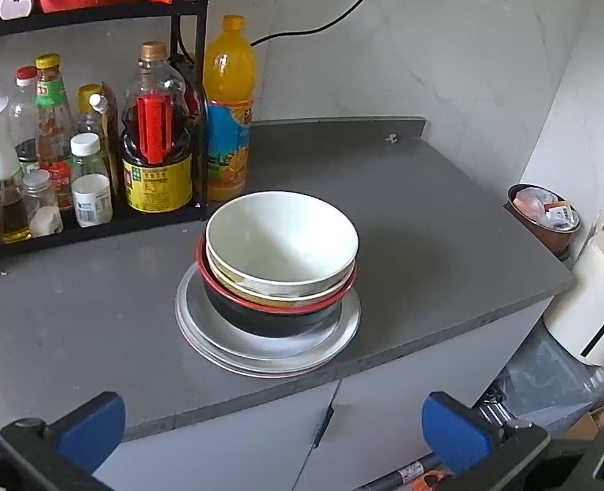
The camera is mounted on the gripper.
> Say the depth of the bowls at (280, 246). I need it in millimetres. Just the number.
531
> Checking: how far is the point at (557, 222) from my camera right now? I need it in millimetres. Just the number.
1098
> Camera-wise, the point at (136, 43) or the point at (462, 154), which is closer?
point at (136, 43)
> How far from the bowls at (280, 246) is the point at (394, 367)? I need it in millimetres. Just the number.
232
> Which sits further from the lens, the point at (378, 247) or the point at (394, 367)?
point at (378, 247)
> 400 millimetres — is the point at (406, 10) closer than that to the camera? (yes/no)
no
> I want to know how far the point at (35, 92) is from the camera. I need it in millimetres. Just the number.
538
